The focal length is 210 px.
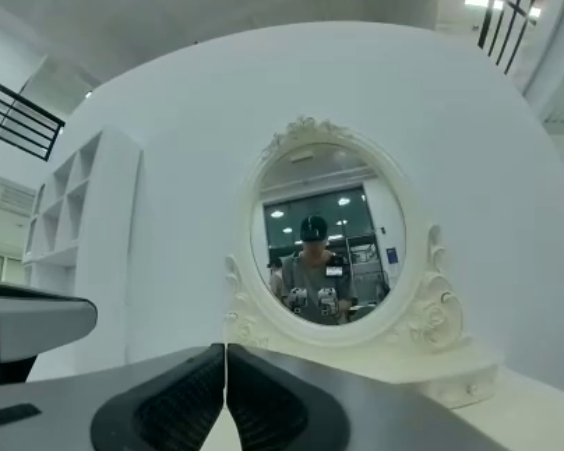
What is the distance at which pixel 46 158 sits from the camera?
1.682 metres

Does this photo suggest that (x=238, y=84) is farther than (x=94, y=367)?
Yes

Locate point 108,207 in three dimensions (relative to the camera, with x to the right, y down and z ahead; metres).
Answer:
(-0.752, -0.095, 0.721)

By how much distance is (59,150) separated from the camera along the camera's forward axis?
1.618m

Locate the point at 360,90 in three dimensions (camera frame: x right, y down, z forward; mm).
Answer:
(320, -512, 749)

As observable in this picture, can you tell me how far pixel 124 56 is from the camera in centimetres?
296.3

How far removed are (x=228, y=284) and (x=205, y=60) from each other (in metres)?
1.383

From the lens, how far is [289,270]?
0.627m

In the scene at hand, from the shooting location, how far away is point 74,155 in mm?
828

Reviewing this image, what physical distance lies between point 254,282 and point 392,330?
39.0 centimetres

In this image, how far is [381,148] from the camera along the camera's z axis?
64.5cm

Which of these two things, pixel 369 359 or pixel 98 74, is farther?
pixel 98 74

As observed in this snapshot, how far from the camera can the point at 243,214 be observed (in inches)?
27.16

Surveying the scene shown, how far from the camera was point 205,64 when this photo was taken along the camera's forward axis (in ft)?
3.590

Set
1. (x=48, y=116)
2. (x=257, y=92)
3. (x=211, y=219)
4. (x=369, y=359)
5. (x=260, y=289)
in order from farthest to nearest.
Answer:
(x=48, y=116), (x=257, y=92), (x=211, y=219), (x=260, y=289), (x=369, y=359)

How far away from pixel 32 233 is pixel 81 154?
0.682 meters

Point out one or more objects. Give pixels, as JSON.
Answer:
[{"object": "mirror", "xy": [332, 252]}]

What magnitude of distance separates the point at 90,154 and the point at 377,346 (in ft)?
5.028
